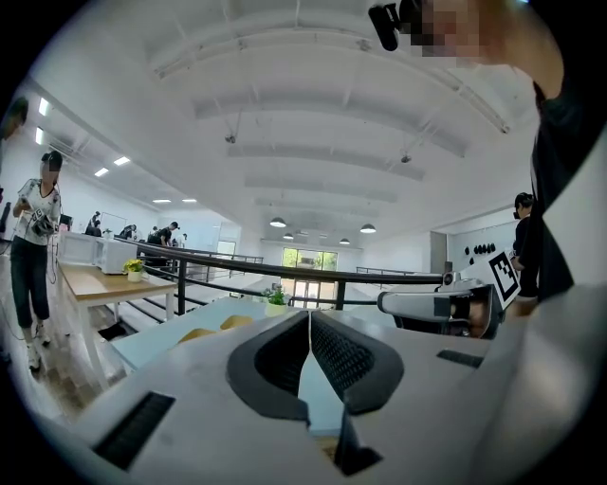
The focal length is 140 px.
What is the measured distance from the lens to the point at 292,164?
363.3 centimetres

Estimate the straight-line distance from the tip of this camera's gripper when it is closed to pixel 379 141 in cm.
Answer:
362.1

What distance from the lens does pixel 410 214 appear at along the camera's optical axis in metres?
4.39

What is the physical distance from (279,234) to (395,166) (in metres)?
5.51

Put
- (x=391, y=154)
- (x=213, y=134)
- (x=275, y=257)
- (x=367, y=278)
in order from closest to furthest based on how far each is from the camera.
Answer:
(x=367, y=278)
(x=213, y=134)
(x=391, y=154)
(x=275, y=257)

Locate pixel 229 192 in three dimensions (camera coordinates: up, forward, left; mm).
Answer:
(1459, 3894, 2315)

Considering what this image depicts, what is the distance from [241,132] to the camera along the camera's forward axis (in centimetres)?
251.1

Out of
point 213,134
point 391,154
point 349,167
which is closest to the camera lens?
point 213,134

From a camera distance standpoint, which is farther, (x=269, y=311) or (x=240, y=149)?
(x=240, y=149)

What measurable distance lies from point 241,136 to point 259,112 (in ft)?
2.84

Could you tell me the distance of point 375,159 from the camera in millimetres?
3186

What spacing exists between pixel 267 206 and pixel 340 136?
3856 millimetres

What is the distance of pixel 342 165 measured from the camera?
3.50 m

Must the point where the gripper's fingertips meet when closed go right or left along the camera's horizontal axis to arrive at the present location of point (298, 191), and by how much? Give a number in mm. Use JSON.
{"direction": "left", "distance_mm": 305}

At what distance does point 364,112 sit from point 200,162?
3.32 meters

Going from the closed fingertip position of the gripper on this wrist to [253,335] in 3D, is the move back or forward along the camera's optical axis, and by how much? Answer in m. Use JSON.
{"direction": "back", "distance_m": 0.044}

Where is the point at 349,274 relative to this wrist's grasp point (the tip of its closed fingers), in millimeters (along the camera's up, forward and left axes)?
(-203, 958, -320)

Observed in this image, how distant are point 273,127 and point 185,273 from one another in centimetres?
303.0

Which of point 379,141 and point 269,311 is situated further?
point 379,141

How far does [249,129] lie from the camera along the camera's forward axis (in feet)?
8.06

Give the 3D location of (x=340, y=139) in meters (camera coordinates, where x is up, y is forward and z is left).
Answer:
(2.221, 2.709, -0.740)

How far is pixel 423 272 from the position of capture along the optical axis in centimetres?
360.6

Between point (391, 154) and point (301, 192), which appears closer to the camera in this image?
point (391, 154)

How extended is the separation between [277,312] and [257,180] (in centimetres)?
463.5

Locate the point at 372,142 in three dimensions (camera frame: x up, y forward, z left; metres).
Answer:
(2.151, 2.603, -1.417)

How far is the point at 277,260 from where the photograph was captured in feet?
22.27

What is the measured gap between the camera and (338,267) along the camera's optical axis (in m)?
6.67
